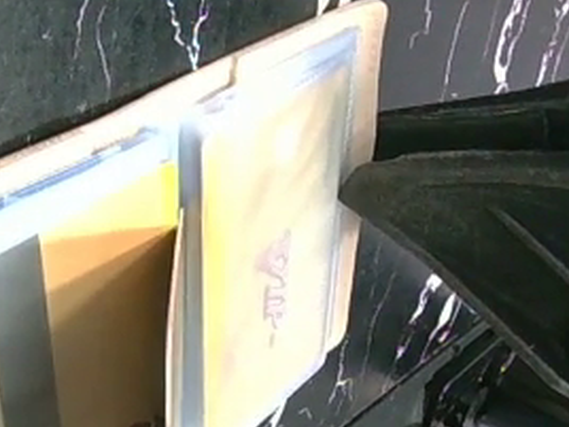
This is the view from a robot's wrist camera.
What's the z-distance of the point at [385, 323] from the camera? 32.8 cm.
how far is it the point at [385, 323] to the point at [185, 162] 18.0 cm.
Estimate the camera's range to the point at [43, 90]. 13.4 cm.
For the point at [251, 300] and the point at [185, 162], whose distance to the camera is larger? The point at [251, 300].
